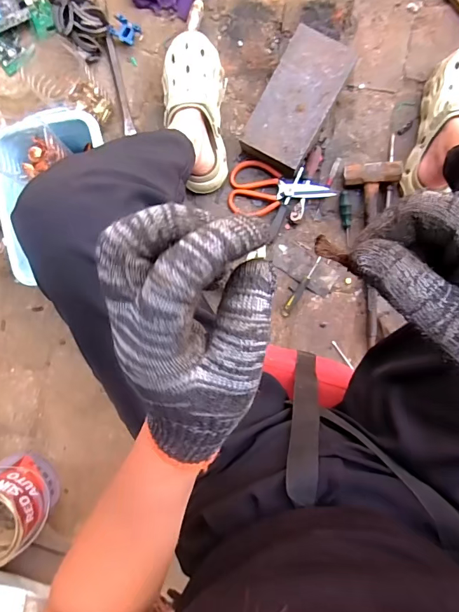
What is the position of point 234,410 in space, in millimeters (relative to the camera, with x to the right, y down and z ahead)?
(2, 54, 202)

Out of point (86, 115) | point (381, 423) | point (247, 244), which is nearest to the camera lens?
point (247, 244)

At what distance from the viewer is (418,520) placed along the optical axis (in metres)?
0.366

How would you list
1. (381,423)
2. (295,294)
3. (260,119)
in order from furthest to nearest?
(295,294) > (260,119) > (381,423)

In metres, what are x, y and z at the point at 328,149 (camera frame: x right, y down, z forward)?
(0.187, -0.295, 0.734)

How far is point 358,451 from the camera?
40.4cm

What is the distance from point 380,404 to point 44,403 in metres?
0.729

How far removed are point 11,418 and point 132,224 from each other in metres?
0.853

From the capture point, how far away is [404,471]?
0.387 meters

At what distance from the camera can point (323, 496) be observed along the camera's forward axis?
0.373 m

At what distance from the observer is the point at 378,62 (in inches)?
27.64

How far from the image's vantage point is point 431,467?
377mm

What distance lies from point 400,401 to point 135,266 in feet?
1.110

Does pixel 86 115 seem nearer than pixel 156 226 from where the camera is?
No

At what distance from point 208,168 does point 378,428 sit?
51.2cm

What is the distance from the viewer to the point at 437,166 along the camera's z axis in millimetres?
641

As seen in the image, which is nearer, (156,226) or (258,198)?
(156,226)

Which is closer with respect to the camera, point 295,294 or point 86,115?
point 86,115

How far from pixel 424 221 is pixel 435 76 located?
628mm

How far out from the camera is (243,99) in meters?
0.742

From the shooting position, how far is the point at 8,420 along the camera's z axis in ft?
2.799

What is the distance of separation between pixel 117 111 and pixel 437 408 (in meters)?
0.742

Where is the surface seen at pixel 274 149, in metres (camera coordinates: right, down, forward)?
(0.080, -0.278, 0.696)
